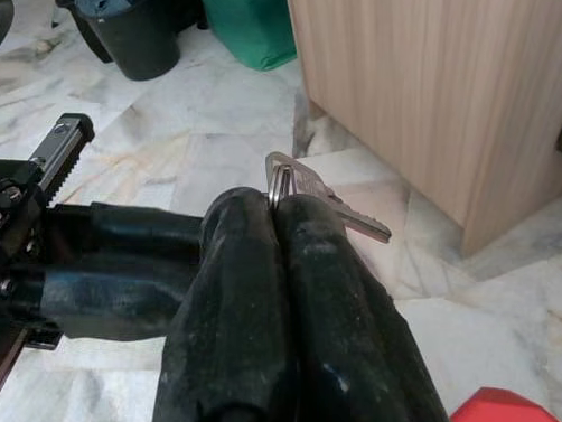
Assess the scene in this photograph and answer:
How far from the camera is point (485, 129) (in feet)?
2.188

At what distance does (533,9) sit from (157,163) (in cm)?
102.2

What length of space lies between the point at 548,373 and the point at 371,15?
68.4 cm

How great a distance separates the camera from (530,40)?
56.9cm

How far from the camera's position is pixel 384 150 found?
1000 millimetres

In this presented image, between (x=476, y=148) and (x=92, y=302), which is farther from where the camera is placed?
(x=476, y=148)

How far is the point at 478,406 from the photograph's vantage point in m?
0.384

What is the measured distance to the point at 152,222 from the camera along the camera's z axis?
13.3 centimetres

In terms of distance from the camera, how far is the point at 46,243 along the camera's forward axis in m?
0.134

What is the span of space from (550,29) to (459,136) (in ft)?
0.656

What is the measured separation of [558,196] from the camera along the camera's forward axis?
0.961 metres

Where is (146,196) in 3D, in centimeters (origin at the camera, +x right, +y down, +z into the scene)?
(-37.9, -4.0, 123.1)

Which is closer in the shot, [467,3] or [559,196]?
[467,3]

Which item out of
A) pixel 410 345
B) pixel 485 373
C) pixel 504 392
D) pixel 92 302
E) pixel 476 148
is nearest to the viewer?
pixel 410 345

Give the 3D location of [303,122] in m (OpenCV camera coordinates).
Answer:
(0.063, -0.253, 1.276)

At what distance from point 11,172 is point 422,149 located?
0.813 m

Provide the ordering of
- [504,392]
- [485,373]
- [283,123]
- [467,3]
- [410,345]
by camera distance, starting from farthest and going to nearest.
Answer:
1. [283,123]
2. [485,373]
3. [467,3]
4. [504,392]
5. [410,345]

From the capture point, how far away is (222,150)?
127.7 cm

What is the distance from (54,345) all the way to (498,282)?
3.016 feet

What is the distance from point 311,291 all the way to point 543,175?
3.058 feet

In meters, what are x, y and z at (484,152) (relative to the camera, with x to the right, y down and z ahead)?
(0.315, -0.091, 0.705)

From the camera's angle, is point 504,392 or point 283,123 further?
point 283,123

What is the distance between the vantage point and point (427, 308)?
899 mm
